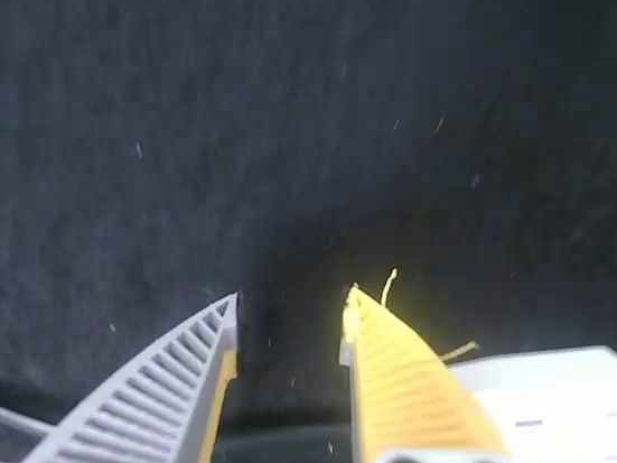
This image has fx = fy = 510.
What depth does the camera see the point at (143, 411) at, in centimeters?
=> 8.7cm
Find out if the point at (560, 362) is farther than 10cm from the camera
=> yes
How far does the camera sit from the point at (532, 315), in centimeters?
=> 13.9cm
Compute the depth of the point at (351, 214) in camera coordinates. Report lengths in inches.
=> 5.2in
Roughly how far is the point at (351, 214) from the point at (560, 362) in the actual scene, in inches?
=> 2.6in
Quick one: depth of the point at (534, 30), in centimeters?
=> 13.1cm
